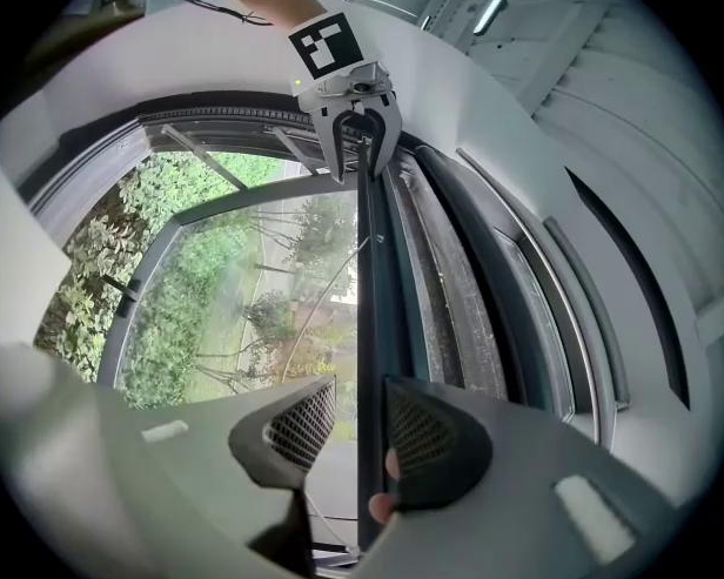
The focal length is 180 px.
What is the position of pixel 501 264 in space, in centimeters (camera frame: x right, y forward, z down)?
(15.9, 17.6, -2.8)

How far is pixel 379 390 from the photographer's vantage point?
9.8 cm

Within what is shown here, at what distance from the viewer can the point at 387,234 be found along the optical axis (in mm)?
148

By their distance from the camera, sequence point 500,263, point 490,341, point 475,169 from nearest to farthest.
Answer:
point 490,341, point 500,263, point 475,169

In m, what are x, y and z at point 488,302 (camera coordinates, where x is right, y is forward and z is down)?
(0.136, 0.171, 0.014)

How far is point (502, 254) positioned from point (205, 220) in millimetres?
753

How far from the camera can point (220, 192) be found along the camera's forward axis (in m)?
0.78

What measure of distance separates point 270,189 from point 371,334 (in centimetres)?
50.9

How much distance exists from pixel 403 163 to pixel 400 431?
462 mm

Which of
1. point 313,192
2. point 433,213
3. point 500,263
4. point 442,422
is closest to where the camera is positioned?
point 442,422

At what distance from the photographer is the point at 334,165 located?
201mm

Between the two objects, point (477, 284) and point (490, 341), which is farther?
point (477, 284)

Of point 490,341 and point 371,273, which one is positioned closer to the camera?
point 371,273

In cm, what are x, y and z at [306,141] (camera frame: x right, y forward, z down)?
(-12.9, 34.0, -34.9)

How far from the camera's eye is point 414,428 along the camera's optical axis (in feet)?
0.22

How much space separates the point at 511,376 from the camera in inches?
5.12

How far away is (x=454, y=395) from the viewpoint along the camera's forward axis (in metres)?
0.07

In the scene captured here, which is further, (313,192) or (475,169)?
(313,192)

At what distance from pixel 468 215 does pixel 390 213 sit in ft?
0.48

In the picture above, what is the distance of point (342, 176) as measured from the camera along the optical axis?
0.22m

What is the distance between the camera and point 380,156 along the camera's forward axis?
7.68 inches

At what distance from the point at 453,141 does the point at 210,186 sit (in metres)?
1.09
